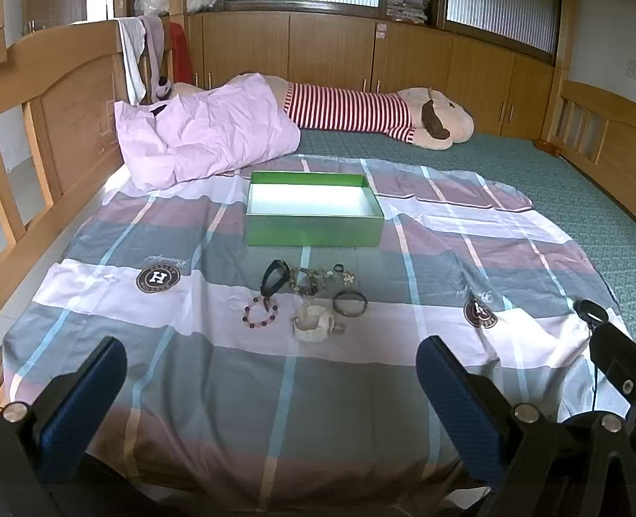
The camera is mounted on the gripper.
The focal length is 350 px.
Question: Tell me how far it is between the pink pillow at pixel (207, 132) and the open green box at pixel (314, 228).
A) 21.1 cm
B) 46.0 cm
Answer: B) 46.0 cm

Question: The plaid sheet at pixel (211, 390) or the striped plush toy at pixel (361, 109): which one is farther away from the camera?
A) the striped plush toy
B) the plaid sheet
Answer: A) the striped plush toy

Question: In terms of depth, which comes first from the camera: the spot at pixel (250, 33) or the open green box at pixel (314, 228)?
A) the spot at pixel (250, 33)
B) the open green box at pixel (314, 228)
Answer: B) the open green box at pixel (314, 228)

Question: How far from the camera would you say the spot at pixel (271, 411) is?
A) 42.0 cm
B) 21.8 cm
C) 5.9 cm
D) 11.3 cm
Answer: A) 42.0 cm

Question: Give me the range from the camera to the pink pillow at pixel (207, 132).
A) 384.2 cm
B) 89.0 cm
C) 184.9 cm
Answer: B) 89.0 cm

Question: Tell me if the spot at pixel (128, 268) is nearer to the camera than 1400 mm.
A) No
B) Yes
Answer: B) Yes

